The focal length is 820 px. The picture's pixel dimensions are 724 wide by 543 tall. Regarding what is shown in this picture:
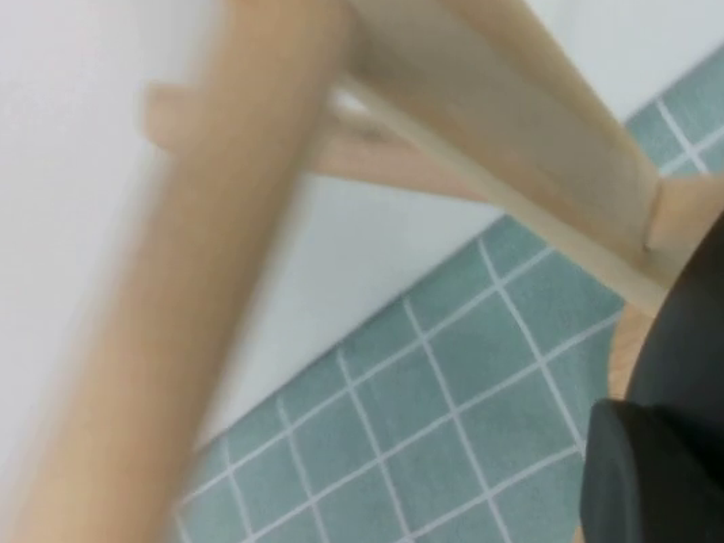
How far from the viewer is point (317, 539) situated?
1.379 feet

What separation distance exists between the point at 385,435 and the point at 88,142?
203 mm

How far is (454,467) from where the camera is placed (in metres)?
0.38

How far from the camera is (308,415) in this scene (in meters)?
0.44

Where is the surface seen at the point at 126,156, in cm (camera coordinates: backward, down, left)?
(-29.7, -4.1, 8.4)

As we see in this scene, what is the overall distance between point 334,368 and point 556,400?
0.429 feet

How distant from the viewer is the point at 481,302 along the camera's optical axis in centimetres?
38.4

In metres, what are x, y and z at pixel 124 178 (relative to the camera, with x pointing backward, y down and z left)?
(-0.306, -0.034, 0.088)

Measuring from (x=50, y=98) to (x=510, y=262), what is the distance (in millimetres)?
208

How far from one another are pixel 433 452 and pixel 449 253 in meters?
0.10

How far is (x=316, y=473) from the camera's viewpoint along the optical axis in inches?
16.96

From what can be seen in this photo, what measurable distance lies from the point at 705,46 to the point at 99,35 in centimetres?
23.9

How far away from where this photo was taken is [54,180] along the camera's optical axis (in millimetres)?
296

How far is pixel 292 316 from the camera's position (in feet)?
1.38

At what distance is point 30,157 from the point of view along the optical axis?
28.4cm

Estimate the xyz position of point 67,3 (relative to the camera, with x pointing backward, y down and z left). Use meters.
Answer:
(-0.243, -0.078, 0.085)

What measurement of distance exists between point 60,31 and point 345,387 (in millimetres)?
237

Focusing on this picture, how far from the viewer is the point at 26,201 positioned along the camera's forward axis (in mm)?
300
